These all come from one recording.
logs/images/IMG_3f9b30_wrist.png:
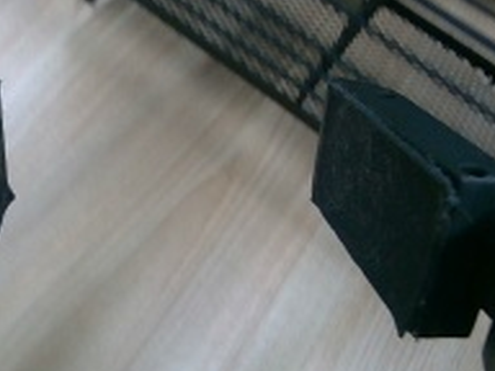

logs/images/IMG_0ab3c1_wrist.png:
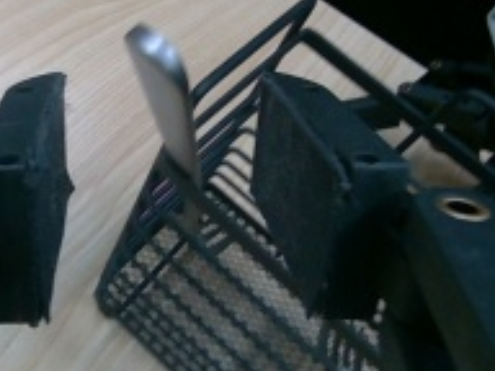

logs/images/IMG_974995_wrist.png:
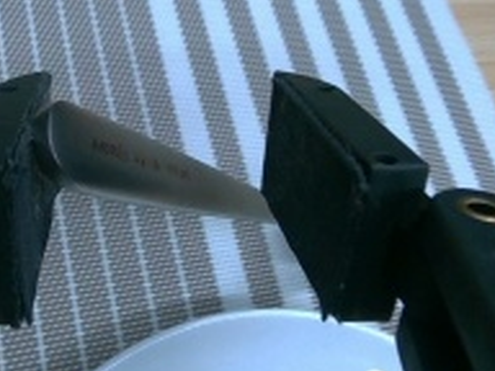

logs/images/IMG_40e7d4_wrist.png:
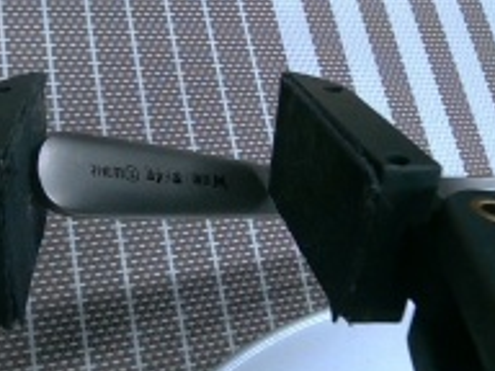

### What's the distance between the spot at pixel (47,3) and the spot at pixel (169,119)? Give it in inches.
Best guess: 2.0 in.

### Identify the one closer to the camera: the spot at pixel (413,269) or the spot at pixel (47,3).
The spot at pixel (413,269).

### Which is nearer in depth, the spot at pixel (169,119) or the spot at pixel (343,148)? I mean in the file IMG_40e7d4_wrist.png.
Looks like the spot at pixel (343,148).

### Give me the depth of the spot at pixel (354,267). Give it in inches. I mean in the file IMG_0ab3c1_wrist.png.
It's roughly 3.5 in from the lens.

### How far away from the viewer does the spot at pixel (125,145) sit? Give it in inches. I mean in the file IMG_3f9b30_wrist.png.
Maybe 8.1 in.

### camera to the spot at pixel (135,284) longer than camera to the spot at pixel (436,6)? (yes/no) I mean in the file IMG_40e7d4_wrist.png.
No

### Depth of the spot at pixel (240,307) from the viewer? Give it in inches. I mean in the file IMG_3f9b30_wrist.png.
About 7.7 in from the camera.

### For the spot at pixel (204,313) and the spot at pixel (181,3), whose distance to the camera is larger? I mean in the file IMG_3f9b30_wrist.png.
Probably the spot at pixel (181,3).

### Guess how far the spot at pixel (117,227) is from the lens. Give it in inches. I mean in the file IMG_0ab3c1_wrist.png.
I'd estimate 10.8 in.

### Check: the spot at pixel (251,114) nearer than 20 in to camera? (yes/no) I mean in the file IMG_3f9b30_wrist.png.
Yes

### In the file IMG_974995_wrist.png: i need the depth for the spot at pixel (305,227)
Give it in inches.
Approximately 4.0 in.

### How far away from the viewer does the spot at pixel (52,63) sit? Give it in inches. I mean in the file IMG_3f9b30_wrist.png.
Close to 8.2 in.

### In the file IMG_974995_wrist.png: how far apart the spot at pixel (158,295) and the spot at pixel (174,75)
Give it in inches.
3.4 in or so.

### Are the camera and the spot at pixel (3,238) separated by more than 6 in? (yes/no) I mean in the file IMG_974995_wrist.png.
No

